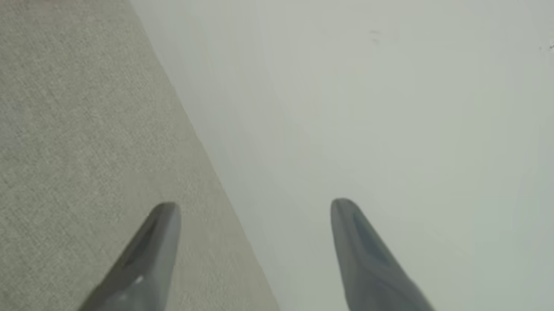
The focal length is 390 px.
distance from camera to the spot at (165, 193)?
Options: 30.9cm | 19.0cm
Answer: 30.9cm
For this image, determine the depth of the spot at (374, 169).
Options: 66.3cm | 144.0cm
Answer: 66.3cm
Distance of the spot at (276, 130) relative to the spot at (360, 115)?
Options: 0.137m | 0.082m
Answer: 0.137m
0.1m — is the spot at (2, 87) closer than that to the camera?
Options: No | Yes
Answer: No
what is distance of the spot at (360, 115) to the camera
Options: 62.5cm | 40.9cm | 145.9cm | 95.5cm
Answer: 62.5cm
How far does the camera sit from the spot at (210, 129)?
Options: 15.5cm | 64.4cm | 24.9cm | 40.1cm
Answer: 64.4cm
